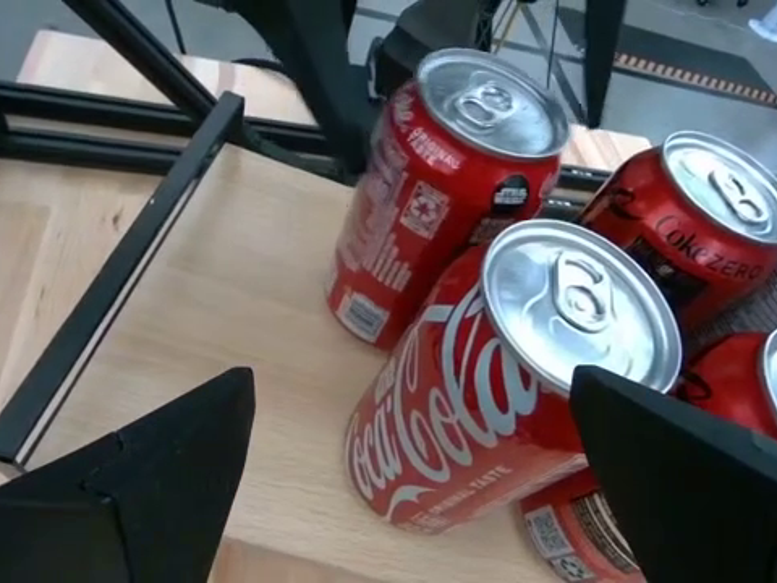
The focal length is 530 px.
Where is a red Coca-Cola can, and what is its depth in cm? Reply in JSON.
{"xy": [458, 178], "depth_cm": 16.2}
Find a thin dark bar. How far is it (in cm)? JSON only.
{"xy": [23, 413], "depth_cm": 16.2}
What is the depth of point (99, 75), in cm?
50.1
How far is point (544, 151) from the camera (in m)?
0.160
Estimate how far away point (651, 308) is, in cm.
13.5
